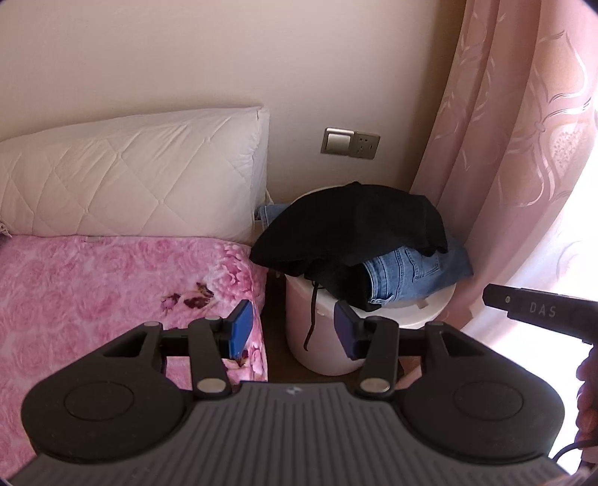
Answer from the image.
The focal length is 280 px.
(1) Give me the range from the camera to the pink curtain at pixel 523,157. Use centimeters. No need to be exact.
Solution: roughly 41 cm
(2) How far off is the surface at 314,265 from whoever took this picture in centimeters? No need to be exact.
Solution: roughly 54 cm
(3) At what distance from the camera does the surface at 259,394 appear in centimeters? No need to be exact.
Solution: roughly 6 cm
